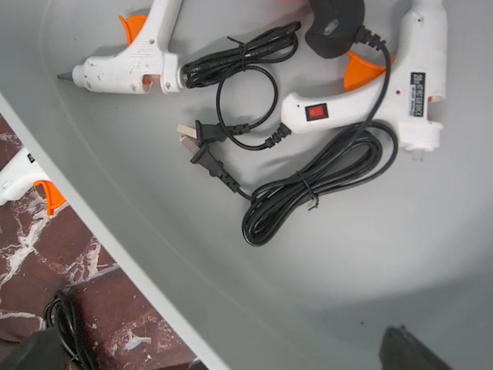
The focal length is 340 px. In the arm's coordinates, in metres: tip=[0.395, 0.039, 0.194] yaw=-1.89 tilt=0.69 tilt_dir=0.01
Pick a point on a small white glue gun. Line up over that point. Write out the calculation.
Small white glue gun: pixel (123, 74)
Going straight down, the gripper lands at: (275, 267)
Offset right in the picture ~ -0.122 m
Offset up in the picture ~ 0.147 m
Picture right, in the arm's axes = (cos(yaw), sin(yaw)) = (cos(-1.89), sin(-1.89)) = (-0.314, -0.949)
Picture up, in the arm's axes = (-sin(yaw), cos(yaw)) = (0.949, -0.314)
Move = offset right * picture right + offset up * picture up = -0.122 * (-0.314, -0.949) + 0.147 * (0.949, -0.314) = (0.178, 0.070) m
Target = tip + move = (0.395, 0.039) + (0.178, 0.070) = (0.573, 0.109) m
Distance to move = sqrt(0.178**2 + 0.070**2) = 0.191 m
Lined up already (within 0.02 m)? 0.191 >= 0.02, so no
